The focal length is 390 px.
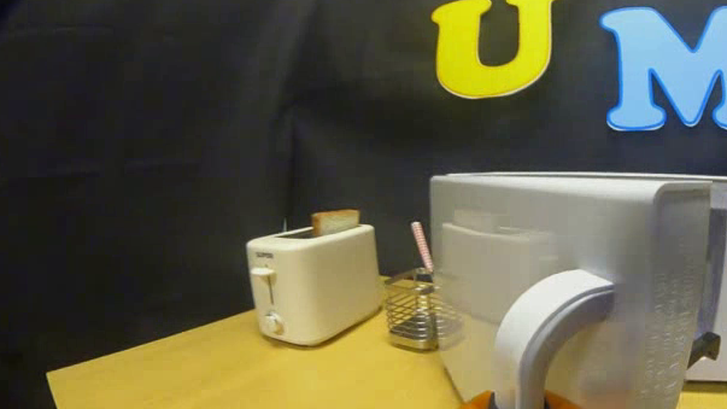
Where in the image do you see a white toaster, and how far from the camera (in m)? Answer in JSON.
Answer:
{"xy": [312, 281], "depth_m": 0.510}

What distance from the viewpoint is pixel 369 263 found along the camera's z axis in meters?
0.625

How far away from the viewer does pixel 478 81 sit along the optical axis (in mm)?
733

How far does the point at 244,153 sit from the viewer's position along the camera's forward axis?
0.976 m

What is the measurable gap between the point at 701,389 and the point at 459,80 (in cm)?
74.0

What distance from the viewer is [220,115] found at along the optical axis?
934mm

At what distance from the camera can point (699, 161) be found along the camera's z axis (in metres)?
0.457

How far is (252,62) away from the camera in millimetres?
982

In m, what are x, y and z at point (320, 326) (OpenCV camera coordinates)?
(-0.067, 0.180, 0.510)

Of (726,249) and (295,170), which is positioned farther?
(295,170)

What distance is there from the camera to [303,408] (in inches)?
13.95

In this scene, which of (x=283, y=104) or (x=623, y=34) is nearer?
(x=623, y=34)

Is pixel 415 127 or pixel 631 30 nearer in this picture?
pixel 631 30

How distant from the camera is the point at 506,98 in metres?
0.694

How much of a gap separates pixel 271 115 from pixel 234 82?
5.95 inches

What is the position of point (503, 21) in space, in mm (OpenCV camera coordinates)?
(245, -441, 701)

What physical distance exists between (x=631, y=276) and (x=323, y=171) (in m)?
0.920

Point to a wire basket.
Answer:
[416, 308]

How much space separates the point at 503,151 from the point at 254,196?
2.026 ft
